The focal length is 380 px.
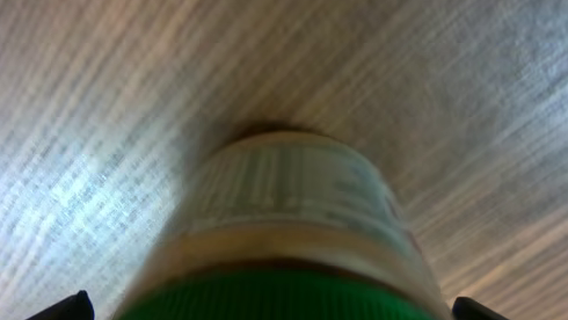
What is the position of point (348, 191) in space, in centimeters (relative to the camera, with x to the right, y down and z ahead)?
(1.4, 0.7, 8.3)

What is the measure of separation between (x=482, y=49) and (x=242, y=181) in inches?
2.79

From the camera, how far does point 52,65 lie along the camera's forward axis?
104mm

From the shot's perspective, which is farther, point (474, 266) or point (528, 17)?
point (474, 266)

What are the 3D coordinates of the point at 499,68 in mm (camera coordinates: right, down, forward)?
(57, -24, 102)

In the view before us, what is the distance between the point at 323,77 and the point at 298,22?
0.051 ft

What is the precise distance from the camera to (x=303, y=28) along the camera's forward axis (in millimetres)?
99

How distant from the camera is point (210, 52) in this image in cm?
10.2

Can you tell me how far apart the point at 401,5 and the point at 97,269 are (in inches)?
5.09

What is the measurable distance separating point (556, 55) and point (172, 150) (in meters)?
0.108

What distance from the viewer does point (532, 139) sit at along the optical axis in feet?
0.357

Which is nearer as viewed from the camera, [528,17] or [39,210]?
[528,17]

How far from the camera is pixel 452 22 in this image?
98 mm

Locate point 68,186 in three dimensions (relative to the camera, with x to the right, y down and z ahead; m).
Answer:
(-0.070, 0.009, 0.119)

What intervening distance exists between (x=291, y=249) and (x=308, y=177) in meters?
0.024

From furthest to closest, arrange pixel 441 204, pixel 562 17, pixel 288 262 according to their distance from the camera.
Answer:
1. pixel 441 204
2. pixel 562 17
3. pixel 288 262

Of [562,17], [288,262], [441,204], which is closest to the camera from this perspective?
[288,262]

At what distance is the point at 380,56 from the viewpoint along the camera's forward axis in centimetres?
10.1

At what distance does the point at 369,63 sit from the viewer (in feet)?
0.334

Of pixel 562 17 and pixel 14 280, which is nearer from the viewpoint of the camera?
pixel 562 17

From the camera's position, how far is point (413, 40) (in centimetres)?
9.9

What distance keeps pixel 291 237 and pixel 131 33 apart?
0.238 ft

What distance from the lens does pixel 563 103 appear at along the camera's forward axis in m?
0.105
